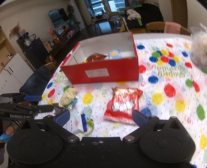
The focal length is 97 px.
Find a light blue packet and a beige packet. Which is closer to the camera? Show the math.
Light blue packet: at (114, 54), depth ≈ 38.3 cm
Beige packet: at (68, 97), depth ≈ 30.5 cm
Depths: 30.5 < 38.3
Closer to the camera: beige packet
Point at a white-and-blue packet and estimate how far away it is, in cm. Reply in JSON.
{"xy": [84, 123], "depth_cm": 27.0}
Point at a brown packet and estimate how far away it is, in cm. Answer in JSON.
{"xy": [95, 57], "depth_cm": 41.1}
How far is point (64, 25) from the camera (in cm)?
312.9
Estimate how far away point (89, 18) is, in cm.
385.2
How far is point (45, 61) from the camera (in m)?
2.087
